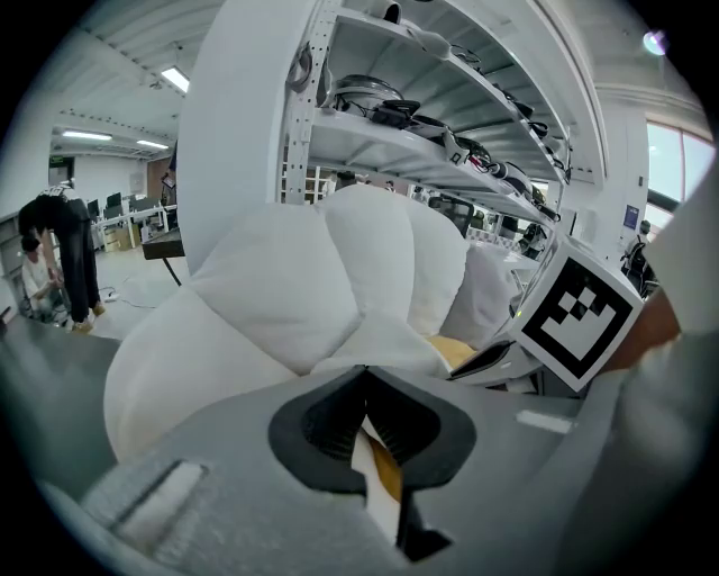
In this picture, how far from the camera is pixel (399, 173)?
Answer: 37.3 inches
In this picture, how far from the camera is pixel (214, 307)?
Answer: 5.8 inches
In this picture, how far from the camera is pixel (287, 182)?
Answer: 14.3 inches
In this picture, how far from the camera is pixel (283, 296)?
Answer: 7.7 inches
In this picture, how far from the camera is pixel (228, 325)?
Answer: 6.0 inches
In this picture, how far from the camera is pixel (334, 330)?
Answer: 9.0 inches
